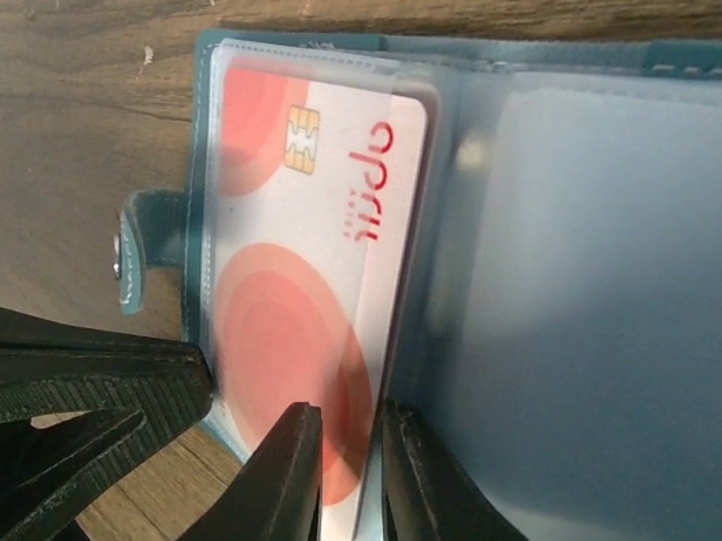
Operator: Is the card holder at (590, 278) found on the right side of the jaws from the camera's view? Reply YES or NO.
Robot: YES
